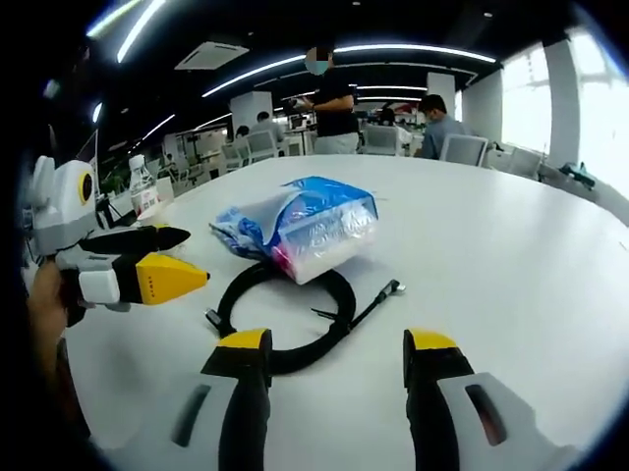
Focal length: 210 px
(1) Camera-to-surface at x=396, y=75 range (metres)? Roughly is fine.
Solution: 4.1 m.
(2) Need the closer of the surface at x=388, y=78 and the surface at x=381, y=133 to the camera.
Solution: That would be the surface at x=381, y=133.
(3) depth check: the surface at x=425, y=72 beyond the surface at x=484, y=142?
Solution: Yes
